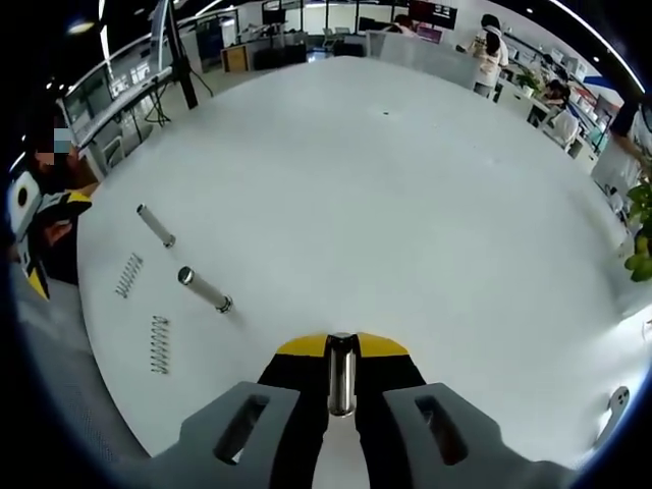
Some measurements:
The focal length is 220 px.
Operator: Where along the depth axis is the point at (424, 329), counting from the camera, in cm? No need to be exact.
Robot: 15 cm from the camera.
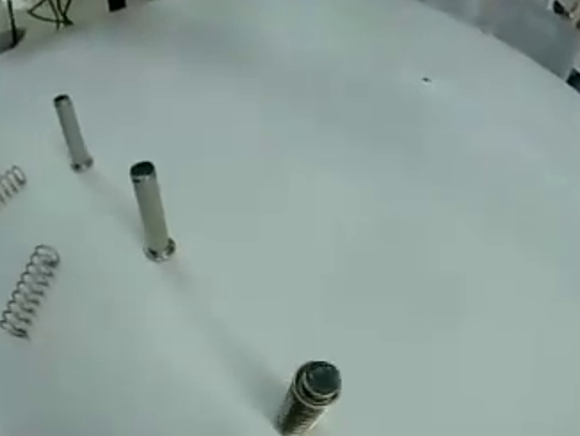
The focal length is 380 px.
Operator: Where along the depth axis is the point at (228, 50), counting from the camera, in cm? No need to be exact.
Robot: 41 cm from the camera.
